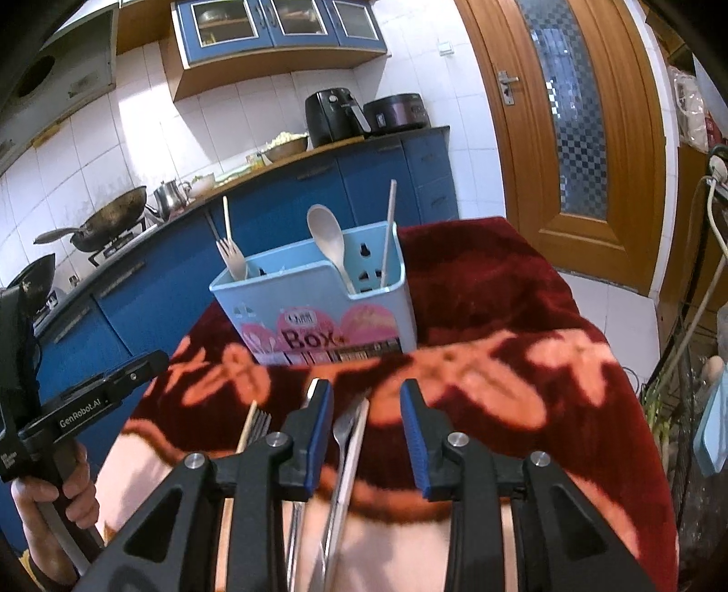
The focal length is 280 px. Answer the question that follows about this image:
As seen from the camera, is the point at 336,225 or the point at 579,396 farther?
the point at 336,225

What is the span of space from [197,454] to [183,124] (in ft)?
4.388

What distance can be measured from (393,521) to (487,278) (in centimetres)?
27.1

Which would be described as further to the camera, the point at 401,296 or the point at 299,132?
the point at 299,132

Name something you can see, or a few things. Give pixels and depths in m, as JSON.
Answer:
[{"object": "pale spoon", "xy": [329, 241], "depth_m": 0.259}, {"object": "light blue utensil box", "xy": [318, 309], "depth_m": 0.238}, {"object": "pale fork", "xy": [230, 259], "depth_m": 0.280}, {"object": "metal fork", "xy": [256, 422], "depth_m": 0.218}, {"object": "white stick", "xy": [357, 437], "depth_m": 0.182}, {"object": "cloth-covered table", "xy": [500, 291], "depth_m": 0.286}]

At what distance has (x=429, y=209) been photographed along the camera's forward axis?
1.305 meters

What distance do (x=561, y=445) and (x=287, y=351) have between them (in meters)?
0.260

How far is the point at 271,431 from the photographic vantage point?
20.8 cm

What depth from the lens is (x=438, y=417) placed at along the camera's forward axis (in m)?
0.087

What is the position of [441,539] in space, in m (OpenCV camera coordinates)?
(0.045, 0.137, 0.109)

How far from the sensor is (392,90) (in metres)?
1.294

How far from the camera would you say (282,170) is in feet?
2.465

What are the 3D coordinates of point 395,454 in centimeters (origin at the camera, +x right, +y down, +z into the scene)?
(2.2, 10.8, 16.9)

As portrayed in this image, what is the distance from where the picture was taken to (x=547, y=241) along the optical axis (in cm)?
119.4

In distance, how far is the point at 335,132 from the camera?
1057 mm

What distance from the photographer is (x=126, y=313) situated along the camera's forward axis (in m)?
0.514

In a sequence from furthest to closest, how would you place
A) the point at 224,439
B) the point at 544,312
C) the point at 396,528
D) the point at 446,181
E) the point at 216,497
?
the point at 446,181
the point at 544,312
the point at 224,439
the point at 396,528
the point at 216,497

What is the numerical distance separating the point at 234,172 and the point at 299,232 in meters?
0.507
